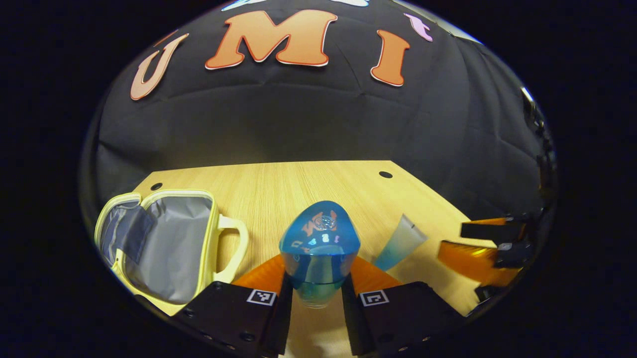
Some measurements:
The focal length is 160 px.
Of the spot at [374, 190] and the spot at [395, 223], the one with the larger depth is the spot at [374, 190].
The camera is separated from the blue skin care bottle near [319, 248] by eight centimetres.
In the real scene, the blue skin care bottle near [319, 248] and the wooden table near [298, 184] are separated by forty-two centimetres, point to point.
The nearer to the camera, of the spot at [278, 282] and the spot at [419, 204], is the spot at [278, 282].
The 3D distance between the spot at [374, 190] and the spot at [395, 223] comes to fifteen centimetres.
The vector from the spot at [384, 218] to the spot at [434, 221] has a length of nineteen centimetres.
